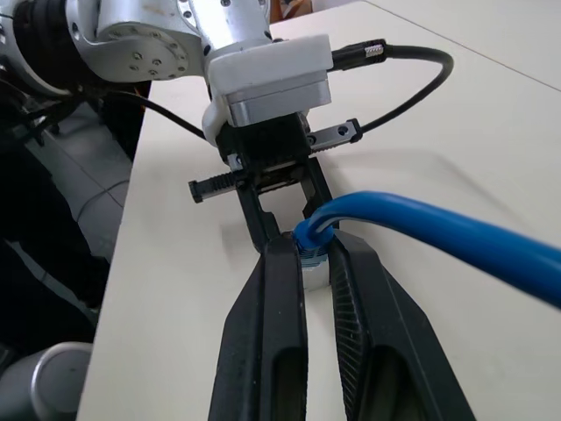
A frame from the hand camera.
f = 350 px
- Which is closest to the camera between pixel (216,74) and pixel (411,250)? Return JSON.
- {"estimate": "pixel (216,74)"}
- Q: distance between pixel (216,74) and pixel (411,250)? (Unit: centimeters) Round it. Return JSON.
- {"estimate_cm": 15}
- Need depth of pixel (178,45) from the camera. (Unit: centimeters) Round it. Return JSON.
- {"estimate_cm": 20}
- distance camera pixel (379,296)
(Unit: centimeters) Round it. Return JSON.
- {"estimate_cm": 7}
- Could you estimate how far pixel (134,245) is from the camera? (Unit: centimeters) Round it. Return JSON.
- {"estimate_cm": 25}
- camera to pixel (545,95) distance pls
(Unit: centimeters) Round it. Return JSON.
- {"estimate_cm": 30}
